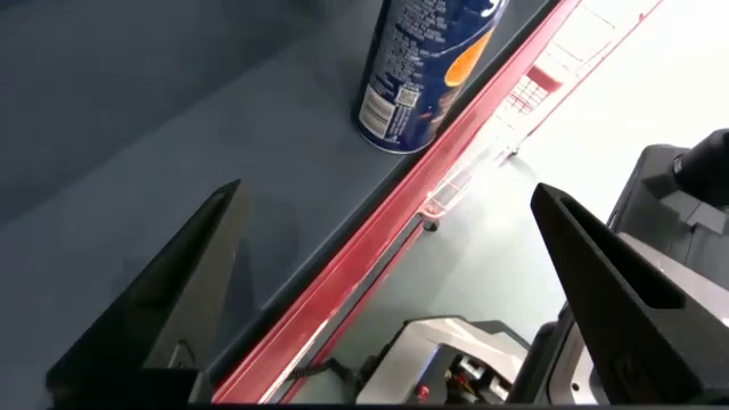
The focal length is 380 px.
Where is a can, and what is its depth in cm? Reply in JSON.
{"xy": [434, 32], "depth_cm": 19.0}
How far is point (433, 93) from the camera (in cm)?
22.8
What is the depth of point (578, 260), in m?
0.101
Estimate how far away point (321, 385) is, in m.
0.975
